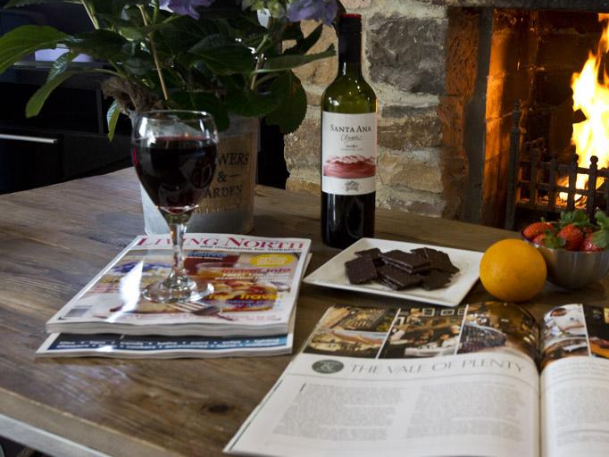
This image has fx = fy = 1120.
Looking at the picture, what's the actual width of the wine glass seen at (175, 183)? (in cm)
~7 cm
How long do you think the magazine seen at (209, 262) is? (in cm)
~29 cm
How long is the wine bottle seen at (348, 145) in reality? (in cm)
~29 cm
